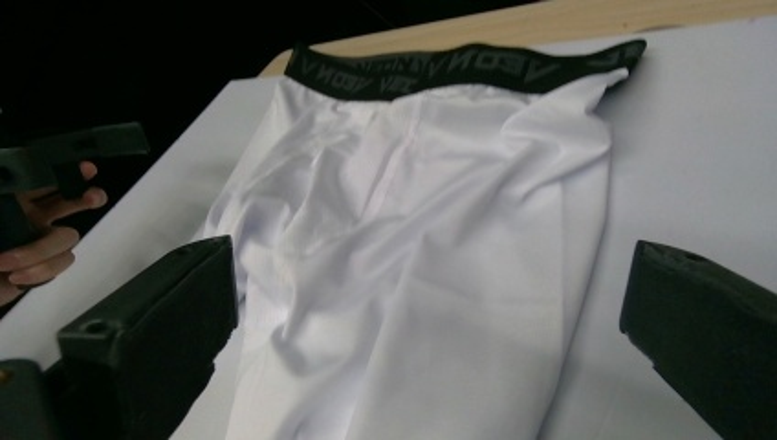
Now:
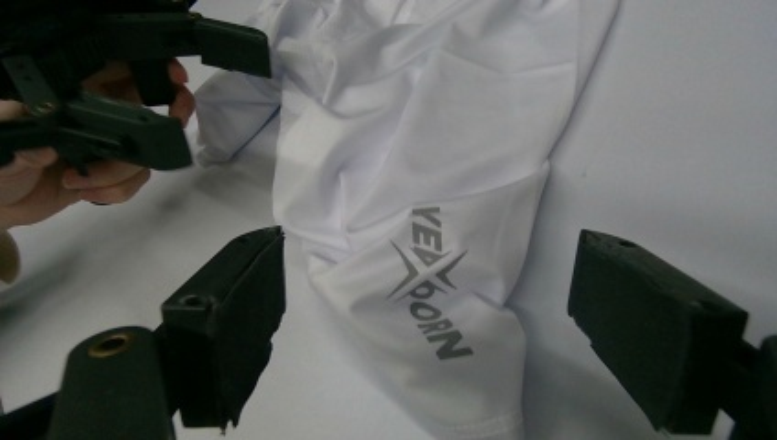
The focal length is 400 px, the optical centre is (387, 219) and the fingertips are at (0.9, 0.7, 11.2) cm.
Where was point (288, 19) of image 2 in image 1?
[253, 220]
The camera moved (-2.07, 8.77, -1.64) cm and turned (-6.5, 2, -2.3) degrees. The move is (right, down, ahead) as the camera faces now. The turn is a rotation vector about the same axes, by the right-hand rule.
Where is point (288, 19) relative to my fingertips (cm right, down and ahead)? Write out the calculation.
Match in image 1: (253, 220)
Lens distortion: small
Corrected for the turn = (253, 220) rotated by (6.5, -2, 2.3) degrees = (237, 168)
Disparity in y = 168 − 19 = 149 px
Pixels from centre = 168 − 219 = -51 px
Depth = (focal length × move down − pixels from centre × move ahead) ÷ disparity = (400 × 8.77 − (-51) × (-1.64)) ÷ 149 = (3508 − 83.64) ÷ 149 = 3424.36 ÷ 149 = 23.0 cm
Right of the camera = (x − centre x) × depth ÷ focal length = (288 − 387) × 23.0 ÷ 400 = -5.7 cm
Down from the camera = (y − centre y) × depth ÷ focal length = (19 − 219) × 23.0 ÷ 400 = -11.5 cm
Offset = (right, down, depth) − fingertips = (-5.7, -11.5, 23.0) − (0.9, 0.7, 11.2) = (-6.6, -12.2, 11.8) cm
Is that point where the fingertips would close? no
